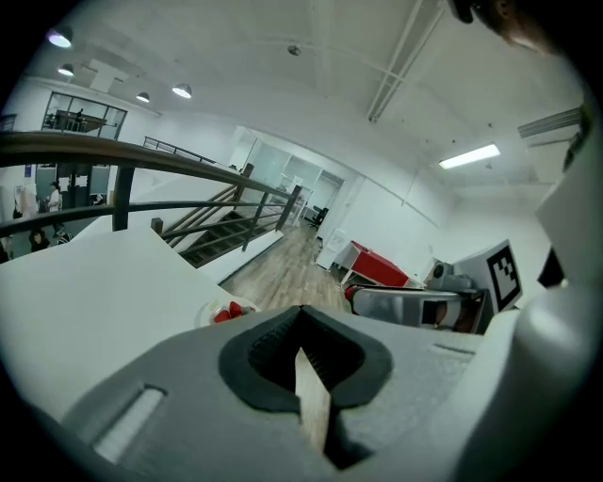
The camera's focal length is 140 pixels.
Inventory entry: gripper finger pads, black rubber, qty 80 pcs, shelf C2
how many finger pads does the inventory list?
The inventory lists 80 pcs of finger pads.
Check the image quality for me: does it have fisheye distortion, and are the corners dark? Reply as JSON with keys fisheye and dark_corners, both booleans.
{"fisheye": true, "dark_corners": true}
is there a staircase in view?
Yes, there's a staircase going down behind the dark railing.
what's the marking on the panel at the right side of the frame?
It's a black and white square fiducial-style marker.
Pixel 391,182 is how far from the camera?
273 cm from the camera.
Along the viewing direction, how far away is pixel 180,323?
I'd say 21 cm.
